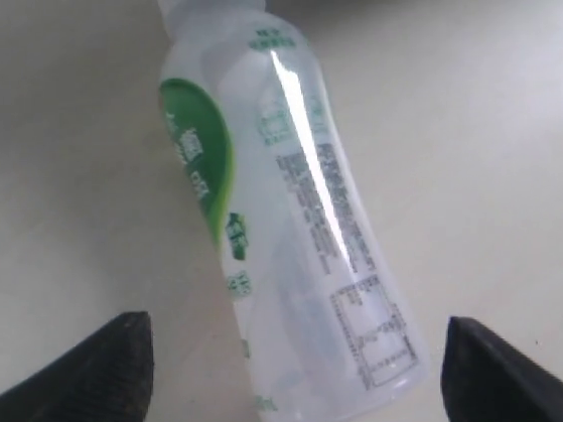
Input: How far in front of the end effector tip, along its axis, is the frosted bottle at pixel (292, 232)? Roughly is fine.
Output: Ignoring sideways offset, the frosted bottle at pixel (292, 232) is ahead of the fingertips along the approach axis by 5 cm.
